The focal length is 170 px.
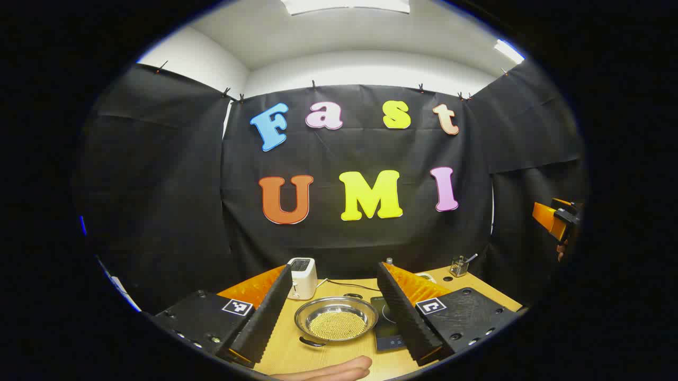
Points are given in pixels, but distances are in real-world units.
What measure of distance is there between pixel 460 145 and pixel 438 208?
0.53m

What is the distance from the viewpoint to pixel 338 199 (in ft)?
2.96

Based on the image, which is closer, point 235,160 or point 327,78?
point 235,160

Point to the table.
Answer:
[296, 359]

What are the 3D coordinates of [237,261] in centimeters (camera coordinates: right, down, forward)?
(-60.3, 45.7, 80.7)

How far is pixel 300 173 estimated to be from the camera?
915 millimetres

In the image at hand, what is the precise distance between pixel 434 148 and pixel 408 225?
0.57 metres

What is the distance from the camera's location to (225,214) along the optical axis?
2.773 ft

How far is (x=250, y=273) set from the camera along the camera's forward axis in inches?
32.93

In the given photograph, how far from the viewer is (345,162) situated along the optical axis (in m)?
0.93

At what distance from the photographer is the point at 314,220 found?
2.918 ft

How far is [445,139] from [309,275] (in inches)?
46.60

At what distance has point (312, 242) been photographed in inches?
34.57

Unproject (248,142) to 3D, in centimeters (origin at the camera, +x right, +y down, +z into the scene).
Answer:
(-56.4, -36.7, 91.3)

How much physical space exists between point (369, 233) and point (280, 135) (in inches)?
32.73

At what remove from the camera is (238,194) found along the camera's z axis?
87.7 cm

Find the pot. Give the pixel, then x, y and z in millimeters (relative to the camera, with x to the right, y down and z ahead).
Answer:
[336,317], at (-6, 483, 436)

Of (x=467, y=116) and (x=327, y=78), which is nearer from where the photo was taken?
(x=467, y=116)

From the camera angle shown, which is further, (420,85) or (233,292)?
(420,85)
